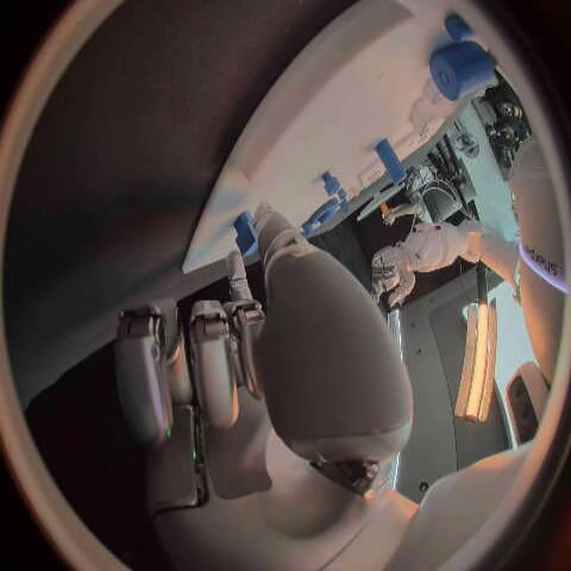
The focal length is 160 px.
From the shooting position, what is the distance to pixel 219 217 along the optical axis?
0.114 m

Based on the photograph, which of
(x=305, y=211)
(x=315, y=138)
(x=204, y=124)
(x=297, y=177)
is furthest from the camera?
(x=305, y=211)

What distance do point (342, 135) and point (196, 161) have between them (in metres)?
0.087

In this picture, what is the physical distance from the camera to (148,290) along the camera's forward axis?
0.136 m

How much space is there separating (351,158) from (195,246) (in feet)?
0.512

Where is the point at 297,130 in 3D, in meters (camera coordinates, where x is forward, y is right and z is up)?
(0.062, 0.008, 0.058)

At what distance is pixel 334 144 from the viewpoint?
8.8 cm

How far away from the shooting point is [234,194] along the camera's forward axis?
10.2cm

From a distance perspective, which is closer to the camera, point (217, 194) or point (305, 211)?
point (217, 194)

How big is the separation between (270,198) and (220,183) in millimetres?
55

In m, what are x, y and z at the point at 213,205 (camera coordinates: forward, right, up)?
(0.098, -0.046, 0.044)

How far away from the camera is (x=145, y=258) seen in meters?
0.096

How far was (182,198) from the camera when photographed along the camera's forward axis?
0.080 metres

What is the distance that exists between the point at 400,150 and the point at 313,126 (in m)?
0.242

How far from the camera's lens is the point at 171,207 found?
0.260 feet

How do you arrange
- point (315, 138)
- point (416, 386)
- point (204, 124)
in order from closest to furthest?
point (204, 124) → point (315, 138) → point (416, 386)

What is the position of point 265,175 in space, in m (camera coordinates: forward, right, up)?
(0.081, -0.008, 0.049)

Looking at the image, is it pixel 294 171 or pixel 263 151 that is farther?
pixel 294 171

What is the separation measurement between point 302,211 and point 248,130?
171 mm

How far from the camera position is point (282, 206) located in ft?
0.545

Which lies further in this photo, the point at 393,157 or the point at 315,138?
the point at 393,157

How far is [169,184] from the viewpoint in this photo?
0.216ft

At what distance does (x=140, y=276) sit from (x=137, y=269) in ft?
0.044
